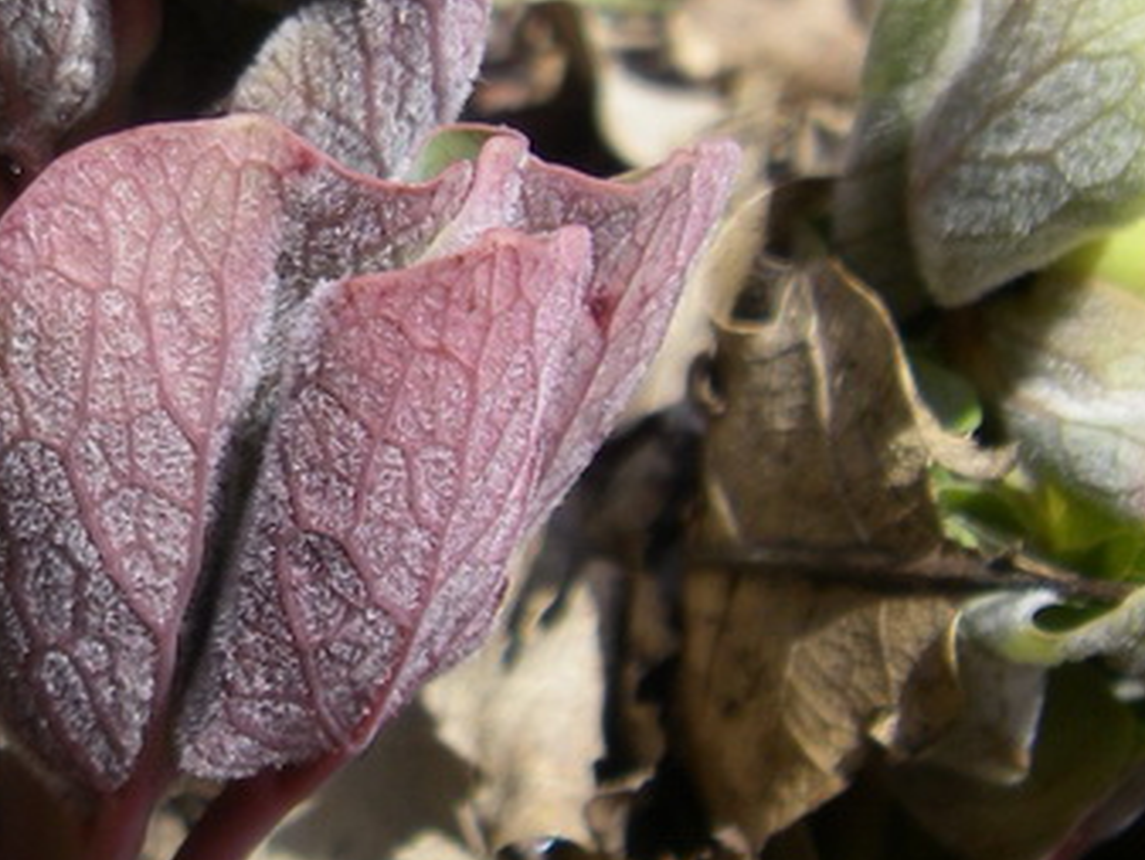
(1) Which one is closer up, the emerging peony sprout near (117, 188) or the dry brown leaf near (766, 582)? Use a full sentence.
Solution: Of the emerging peony sprout near (117, 188) and the dry brown leaf near (766, 582), the one in front from the camera's view is the emerging peony sprout.
